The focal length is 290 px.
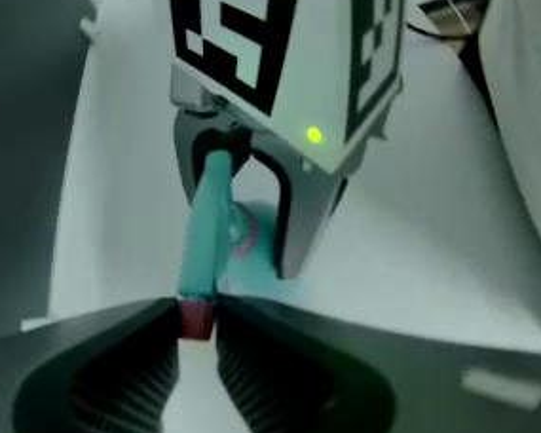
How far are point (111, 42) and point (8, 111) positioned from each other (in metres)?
0.285

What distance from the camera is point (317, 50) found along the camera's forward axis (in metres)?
0.061

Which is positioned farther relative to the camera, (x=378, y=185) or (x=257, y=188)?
(x=257, y=188)

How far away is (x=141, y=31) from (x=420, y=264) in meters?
0.564

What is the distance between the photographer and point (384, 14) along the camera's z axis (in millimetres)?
70

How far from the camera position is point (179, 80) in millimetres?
106

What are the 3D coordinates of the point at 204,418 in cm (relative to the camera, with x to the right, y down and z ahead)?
(-5.6, 21.5, 27.7)

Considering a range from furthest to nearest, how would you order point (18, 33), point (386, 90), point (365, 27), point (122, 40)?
point (122, 40) > point (18, 33) > point (386, 90) > point (365, 27)

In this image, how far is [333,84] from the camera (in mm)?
66

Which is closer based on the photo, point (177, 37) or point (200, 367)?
point (177, 37)

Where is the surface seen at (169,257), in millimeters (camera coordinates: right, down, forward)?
(-114, 51, 322)

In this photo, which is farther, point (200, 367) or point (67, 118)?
point (67, 118)

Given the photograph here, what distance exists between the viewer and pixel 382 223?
27.5 cm

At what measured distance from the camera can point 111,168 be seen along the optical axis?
0.365 m

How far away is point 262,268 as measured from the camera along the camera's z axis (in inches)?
7.60

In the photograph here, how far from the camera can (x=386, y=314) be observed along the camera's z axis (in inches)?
10.18

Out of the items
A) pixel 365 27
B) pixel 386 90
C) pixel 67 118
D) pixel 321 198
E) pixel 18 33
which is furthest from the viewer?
pixel 67 118

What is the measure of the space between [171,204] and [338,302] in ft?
0.701

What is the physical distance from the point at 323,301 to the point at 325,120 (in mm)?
222

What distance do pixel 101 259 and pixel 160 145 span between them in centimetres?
17.5

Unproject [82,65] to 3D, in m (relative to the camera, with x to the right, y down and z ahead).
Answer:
(-0.359, -0.291, 0.424)

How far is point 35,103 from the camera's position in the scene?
0.307 meters

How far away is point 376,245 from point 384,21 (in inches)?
8.84
